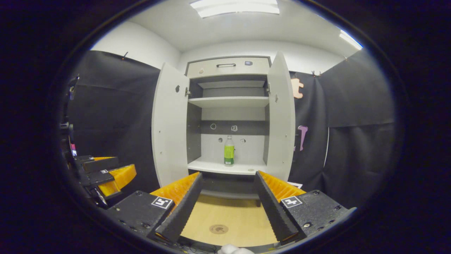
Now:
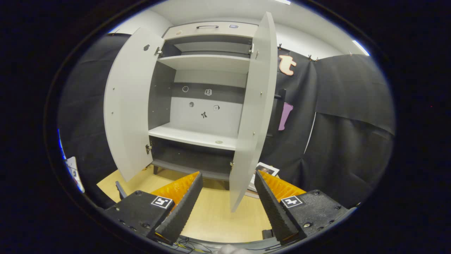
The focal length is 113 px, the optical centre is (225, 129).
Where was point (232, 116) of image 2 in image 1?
[258, 147]
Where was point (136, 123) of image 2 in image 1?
[178, 159]
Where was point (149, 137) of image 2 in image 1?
[188, 170]
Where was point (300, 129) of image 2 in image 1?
[317, 146]
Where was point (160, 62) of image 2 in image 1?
[189, 103]
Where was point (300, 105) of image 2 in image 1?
[314, 124]
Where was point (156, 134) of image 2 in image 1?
[194, 167]
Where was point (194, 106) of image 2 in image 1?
[223, 141]
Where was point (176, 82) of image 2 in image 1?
[204, 119]
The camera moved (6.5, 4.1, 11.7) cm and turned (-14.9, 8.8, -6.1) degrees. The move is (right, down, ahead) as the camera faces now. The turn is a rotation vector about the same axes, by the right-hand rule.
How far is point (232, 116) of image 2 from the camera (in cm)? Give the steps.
Match in image 1: (258, 147)
Lens distortion: small
With the camera's turn undone = (258, 147) rotated by (14.9, -8.8, 6.1) degrees = (239, 120)
Parallax in x = 239 - 232 = 7 px, too small to triangulate
Depth by eye ~ 72.2 cm
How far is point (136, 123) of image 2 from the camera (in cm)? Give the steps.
Match in image 1: (178, 159)
Lens distortion: too large to triangulate
Depth by eye ~ 38.8 cm
